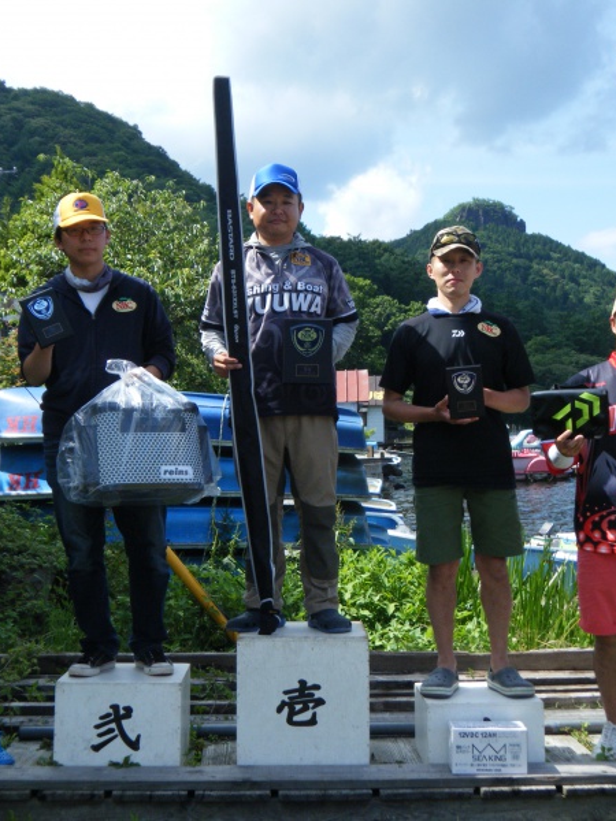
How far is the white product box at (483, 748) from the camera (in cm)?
342.8
